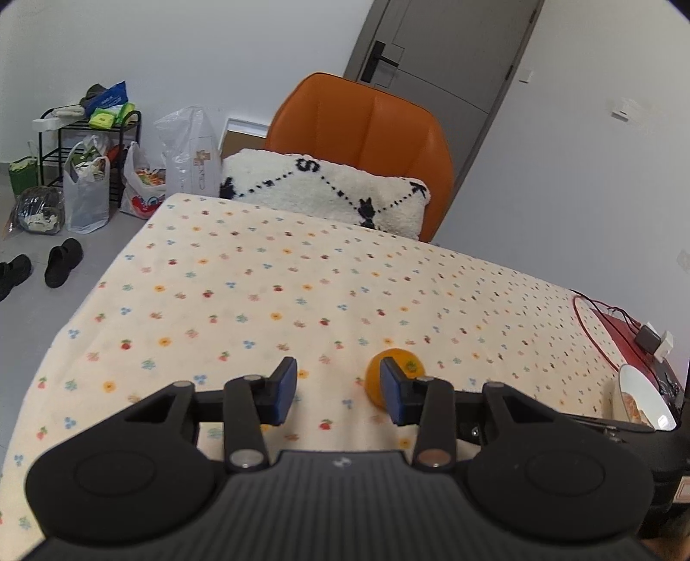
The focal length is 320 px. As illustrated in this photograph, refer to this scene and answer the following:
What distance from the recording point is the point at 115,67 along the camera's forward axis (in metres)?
1.076

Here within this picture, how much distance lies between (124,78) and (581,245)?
2.294m

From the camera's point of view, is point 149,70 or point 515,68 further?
point 515,68

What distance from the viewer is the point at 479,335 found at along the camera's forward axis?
0.296 meters

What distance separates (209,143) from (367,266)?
1357 mm

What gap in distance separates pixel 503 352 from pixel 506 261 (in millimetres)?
1275

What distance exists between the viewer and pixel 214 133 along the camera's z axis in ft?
4.421

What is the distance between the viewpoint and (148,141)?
4.598ft

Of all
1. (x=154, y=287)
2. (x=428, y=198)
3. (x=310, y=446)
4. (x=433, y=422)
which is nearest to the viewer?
(x=433, y=422)

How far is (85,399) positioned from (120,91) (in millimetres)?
1796

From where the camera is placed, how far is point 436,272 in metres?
0.363

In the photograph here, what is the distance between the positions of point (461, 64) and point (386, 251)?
1.635m

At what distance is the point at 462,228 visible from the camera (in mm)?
1771

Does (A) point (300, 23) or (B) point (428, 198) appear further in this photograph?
(A) point (300, 23)

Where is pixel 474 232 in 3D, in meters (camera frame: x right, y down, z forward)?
(0.735, -0.311, 1.653)

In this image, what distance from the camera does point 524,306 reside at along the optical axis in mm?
386

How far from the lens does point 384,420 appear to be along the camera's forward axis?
18.7 centimetres

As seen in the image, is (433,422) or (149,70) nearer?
(433,422)

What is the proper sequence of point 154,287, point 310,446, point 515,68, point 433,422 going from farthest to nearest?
point 515,68 → point 154,287 → point 310,446 → point 433,422

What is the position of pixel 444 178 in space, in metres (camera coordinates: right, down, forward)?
(0.260, -0.278, 0.749)

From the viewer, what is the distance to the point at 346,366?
8.39 inches

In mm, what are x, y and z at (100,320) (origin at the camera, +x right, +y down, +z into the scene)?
(-157, 21, 165)

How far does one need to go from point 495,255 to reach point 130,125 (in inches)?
77.66
